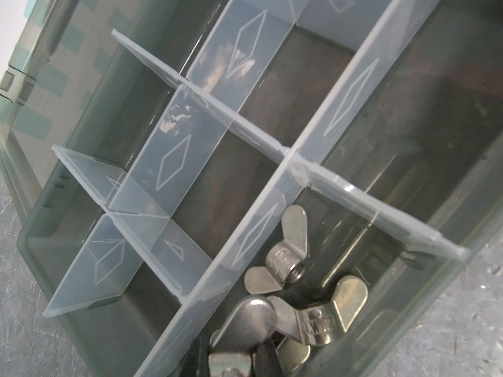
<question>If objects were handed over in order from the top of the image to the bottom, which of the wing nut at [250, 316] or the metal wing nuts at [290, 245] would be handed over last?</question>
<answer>the wing nut</answer>
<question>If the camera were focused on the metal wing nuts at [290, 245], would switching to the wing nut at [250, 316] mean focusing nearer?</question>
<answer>yes</answer>
